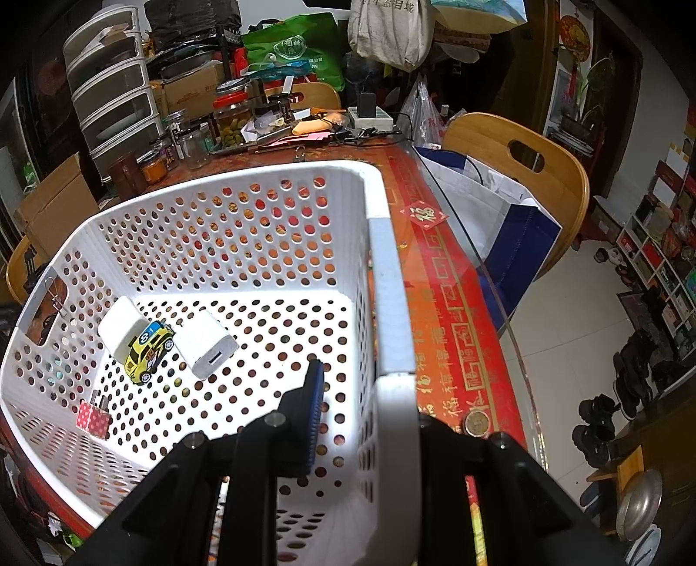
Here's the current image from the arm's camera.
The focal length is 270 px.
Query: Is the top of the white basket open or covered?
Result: The top of the white basket is open.
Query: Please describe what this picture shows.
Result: A white perforated plastic basket holding a few small objects stands on a red-covered table in a cluttered room, with dark gripper parts visible in the foreground.
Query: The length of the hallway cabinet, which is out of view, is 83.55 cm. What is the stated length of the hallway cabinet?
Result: The stated length of the hallway cabinet is 83.55 cm.
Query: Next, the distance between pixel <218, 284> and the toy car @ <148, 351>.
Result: 8.3 cm
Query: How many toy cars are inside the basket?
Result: One toy car
